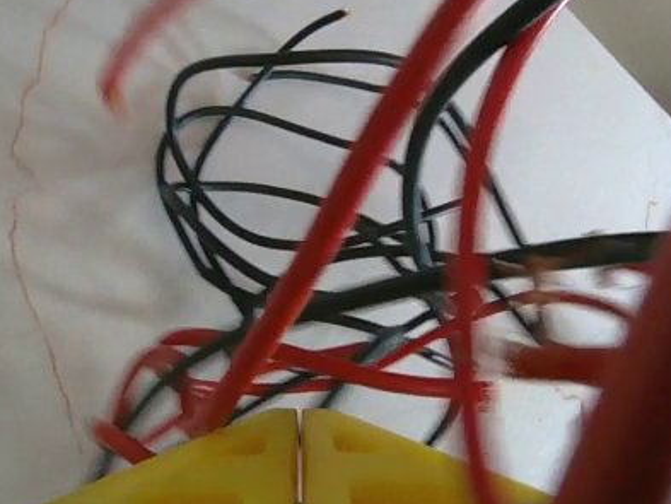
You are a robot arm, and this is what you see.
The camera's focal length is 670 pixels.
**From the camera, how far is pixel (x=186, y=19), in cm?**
approximately 23.0 cm

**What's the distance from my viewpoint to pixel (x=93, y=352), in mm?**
approximately 183 mm

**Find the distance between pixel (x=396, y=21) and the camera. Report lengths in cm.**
approximately 28.7 cm

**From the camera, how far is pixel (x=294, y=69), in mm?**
approximately 249 mm

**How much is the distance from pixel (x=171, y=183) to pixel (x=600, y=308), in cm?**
approximately 19.3 cm

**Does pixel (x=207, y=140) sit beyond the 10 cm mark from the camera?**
yes

